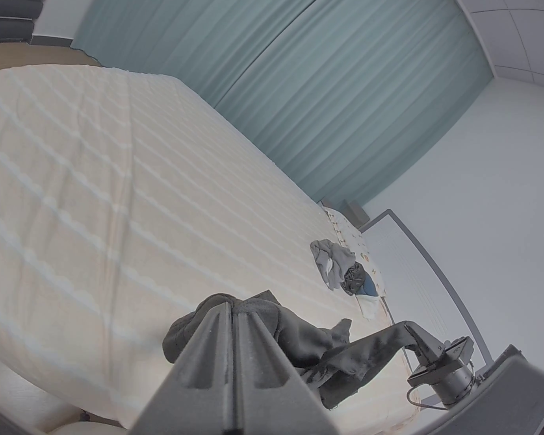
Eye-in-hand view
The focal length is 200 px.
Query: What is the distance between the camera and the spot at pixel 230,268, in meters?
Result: 0.402m.
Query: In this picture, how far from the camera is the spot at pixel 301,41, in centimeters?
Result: 123.0cm.
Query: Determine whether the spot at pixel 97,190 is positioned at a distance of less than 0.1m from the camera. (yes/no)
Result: No.
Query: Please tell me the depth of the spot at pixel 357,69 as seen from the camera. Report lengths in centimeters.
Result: 136.5cm.
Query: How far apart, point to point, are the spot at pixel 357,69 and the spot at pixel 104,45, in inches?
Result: 85.2in.
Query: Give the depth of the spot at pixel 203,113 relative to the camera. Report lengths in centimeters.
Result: 96.4cm.
